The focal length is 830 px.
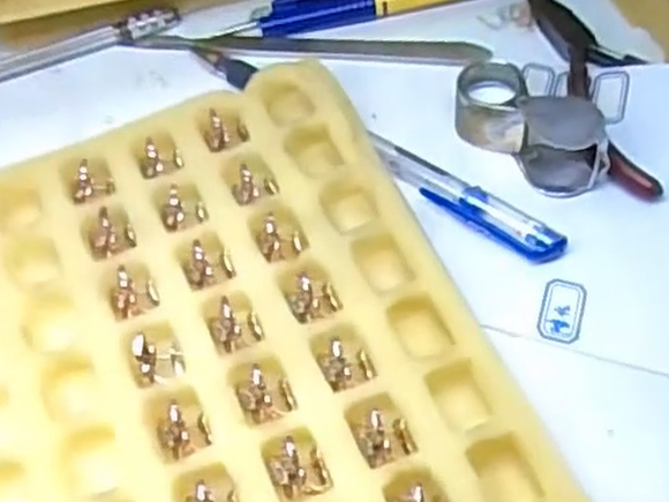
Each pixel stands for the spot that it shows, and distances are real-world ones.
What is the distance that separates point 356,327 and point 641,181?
4.44 inches

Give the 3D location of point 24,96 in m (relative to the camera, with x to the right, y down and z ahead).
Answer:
(-0.124, -0.062, 0.328)

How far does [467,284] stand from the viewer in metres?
0.273

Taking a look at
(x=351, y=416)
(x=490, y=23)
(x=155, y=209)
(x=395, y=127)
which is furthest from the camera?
(x=490, y=23)

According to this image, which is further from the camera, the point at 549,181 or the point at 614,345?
the point at 549,181

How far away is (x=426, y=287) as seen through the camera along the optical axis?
25.6 centimetres

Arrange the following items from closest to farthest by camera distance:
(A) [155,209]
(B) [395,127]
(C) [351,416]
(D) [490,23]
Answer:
(C) [351,416], (A) [155,209], (B) [395,127], (D) [490,23]

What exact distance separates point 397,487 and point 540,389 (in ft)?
0.185

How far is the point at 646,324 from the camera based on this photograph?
0.859ft

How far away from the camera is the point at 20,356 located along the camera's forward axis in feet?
0.811

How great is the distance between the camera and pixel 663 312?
0.264 meters

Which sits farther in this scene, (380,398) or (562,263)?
(562,263)

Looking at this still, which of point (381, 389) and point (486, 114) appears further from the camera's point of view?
point (486, 114)

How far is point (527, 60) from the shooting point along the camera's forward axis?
0.328m

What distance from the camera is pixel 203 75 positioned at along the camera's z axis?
328 mm

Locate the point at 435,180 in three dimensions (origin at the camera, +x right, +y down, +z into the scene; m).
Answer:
(0.035, -0.024, 0.287)

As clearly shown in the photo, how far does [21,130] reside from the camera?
12.63 inches

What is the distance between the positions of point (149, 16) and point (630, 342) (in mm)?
222

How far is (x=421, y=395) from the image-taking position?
0.780ft

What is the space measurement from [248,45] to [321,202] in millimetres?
96

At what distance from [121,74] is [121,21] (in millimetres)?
23

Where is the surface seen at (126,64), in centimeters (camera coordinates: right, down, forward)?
(-8.4, -7.5, 33.2)

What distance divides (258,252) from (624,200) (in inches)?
5.02
